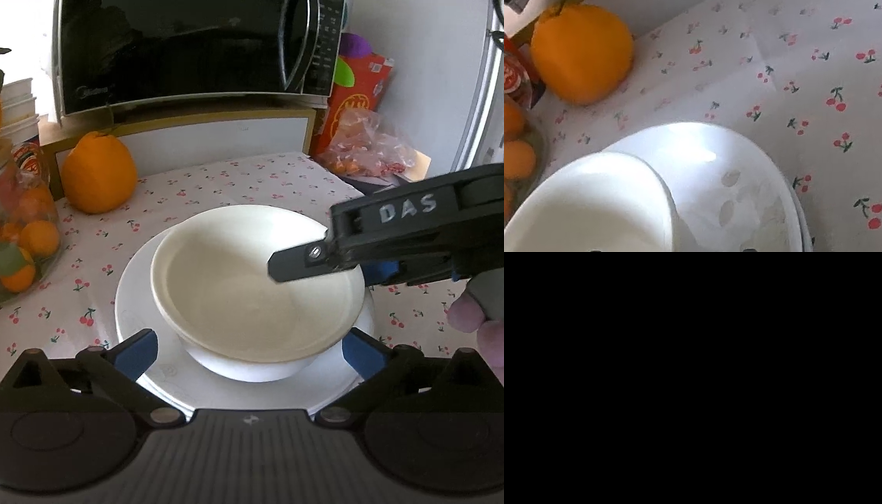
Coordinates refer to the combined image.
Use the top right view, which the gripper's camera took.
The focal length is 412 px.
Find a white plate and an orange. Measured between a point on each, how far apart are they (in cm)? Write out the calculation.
White plate: pixel (772, 199), depth ≈ 16.5 cm
Orange: pixel (581, 53), depth ≈ 33.6 cm
Gap across the image ≈ 16.0 cm
Depth gap = 33.6 − 16.5 = 17.1 cm
Total distance = √(gap across the image² + depth gap²) = √(16.0² + 17.1²) = 23.4 cm
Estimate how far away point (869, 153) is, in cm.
19.8
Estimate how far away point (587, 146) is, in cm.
34.1
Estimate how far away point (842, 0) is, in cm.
27.8
